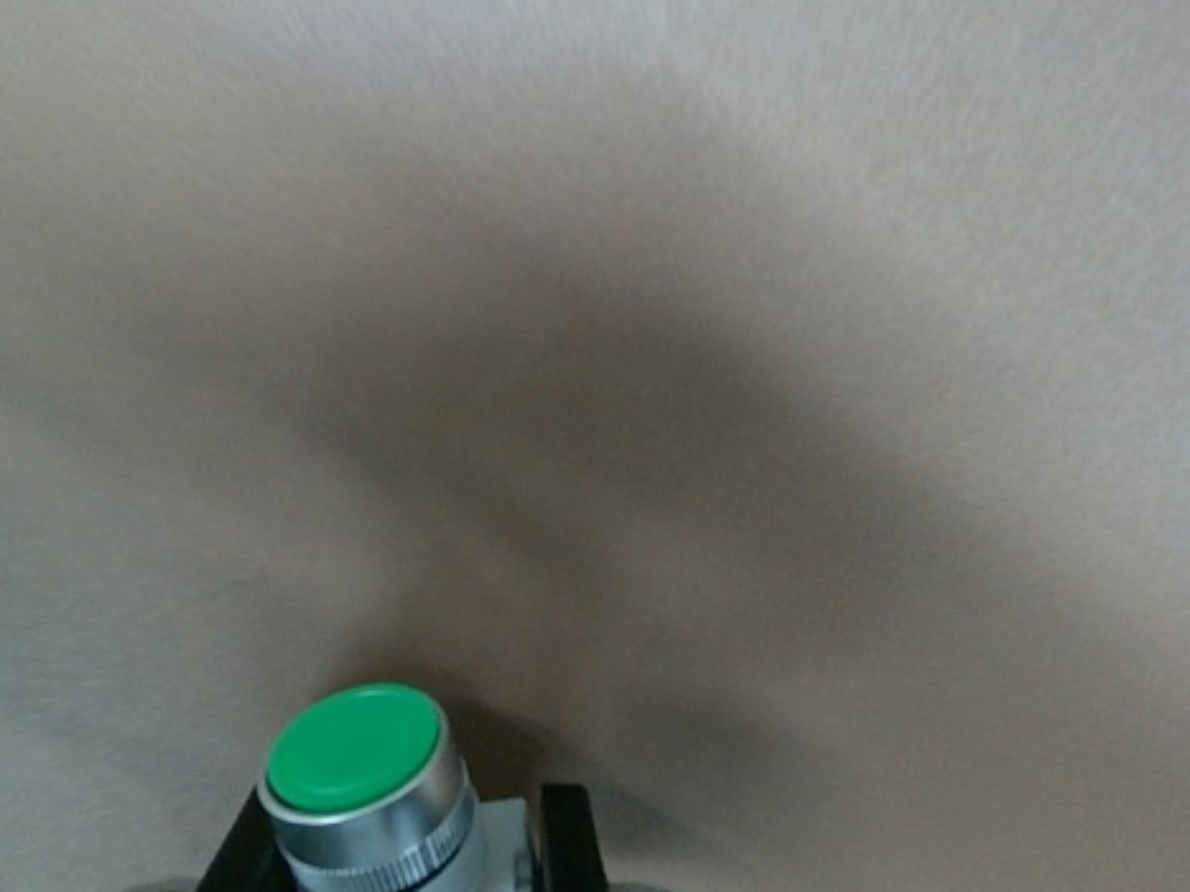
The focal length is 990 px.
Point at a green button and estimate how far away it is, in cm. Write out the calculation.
Pixel: (360, 742)
Edge pixels: (271, 789), (433, 708)
Size in pixels = √((433 - 271)² + (789 - 708)²) = 181 px
True size ≈ 2.5 cm
Depth = focal length × true size / size in pixels = 990 × 2.5 / 181 = 13.7 cm
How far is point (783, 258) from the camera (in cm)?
13.4
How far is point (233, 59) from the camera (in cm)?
12.7
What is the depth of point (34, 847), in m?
0.18
